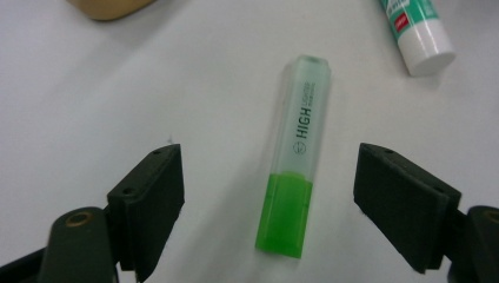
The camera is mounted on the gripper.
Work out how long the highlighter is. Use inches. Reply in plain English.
Estimated 4.6 inches.

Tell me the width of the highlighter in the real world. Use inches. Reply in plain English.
I'd estimate 0.9 inches.

